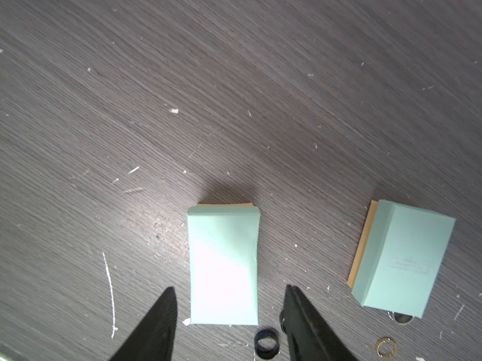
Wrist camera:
left or right to line up w/ the mint-green cardboard box at (410, 231)?
right
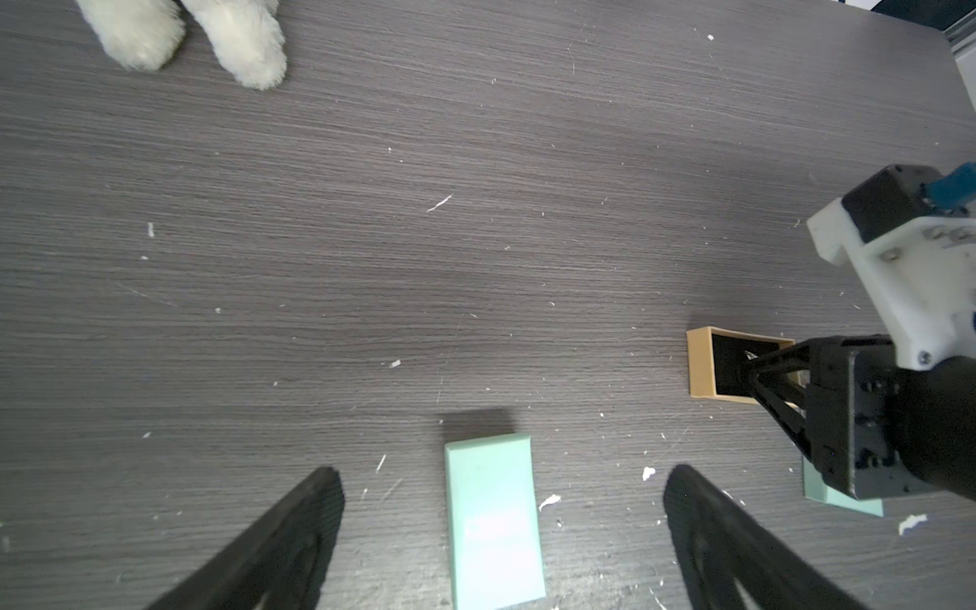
left or right to line up w/ the white plush dog?
left
